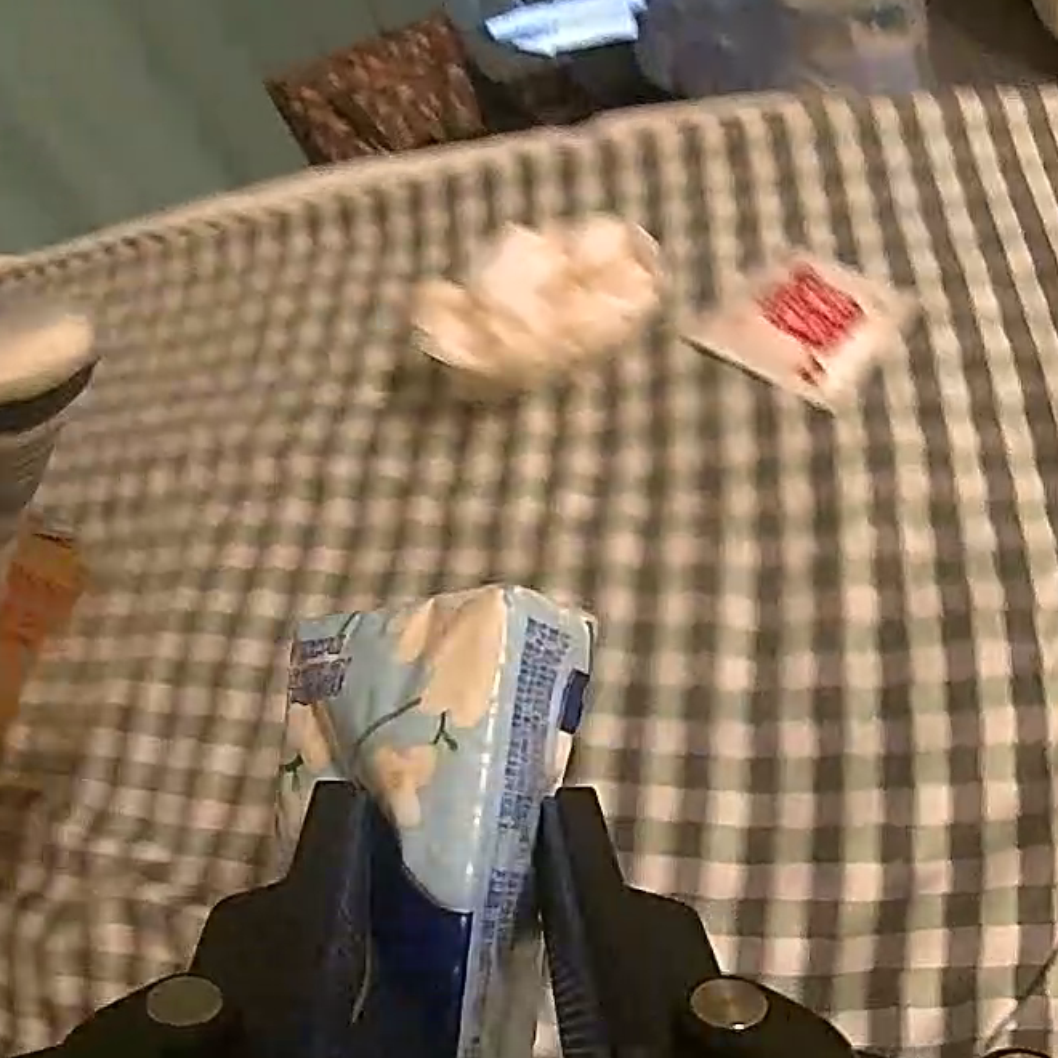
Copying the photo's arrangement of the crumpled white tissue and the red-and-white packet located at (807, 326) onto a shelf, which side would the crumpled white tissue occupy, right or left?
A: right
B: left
B
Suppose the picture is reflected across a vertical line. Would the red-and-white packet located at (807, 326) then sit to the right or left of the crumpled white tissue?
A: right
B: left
B
